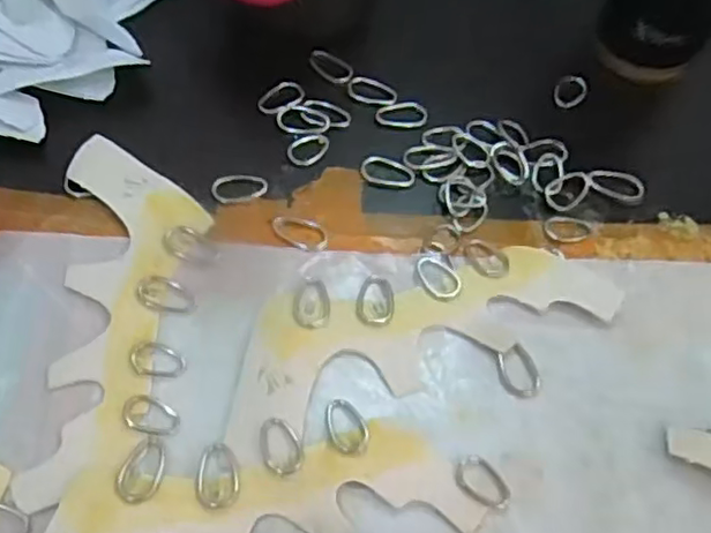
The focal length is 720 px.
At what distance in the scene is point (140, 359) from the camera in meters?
0.364

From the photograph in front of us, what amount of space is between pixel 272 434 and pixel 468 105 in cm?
27.9

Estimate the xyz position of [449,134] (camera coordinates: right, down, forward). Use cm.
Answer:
(5.7, -8.3, 48.2)

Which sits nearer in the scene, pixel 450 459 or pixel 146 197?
pixel 450 459

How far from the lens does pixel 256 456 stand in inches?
13.58

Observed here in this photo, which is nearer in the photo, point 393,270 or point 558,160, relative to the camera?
point 393,270

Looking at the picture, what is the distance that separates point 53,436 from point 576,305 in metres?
0.289

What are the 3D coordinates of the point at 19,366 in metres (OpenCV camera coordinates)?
(-0.177, 0.053, 0.356)

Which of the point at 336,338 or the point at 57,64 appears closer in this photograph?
the point at 336,338

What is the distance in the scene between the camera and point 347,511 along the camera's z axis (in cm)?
34.0

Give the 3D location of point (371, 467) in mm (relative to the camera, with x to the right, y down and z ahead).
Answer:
(7, 99, 351)

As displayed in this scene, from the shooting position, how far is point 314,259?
1.368 feet

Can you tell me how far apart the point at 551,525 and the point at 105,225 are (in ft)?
0.944

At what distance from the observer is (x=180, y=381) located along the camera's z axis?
0.365 metres

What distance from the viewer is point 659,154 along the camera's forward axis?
576 millimetres

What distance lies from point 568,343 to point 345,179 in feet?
0.525

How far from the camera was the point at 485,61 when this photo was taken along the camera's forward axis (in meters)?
0.544

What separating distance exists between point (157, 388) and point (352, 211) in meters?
0.160

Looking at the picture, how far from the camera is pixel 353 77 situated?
498 millimetres

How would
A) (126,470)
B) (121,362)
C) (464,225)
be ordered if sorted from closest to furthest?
(126,470) < (121,362) < (464,225)

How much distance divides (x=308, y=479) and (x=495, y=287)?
0.154m

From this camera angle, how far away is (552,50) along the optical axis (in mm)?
549

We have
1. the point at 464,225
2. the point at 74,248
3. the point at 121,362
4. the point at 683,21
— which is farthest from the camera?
the point at 683,21
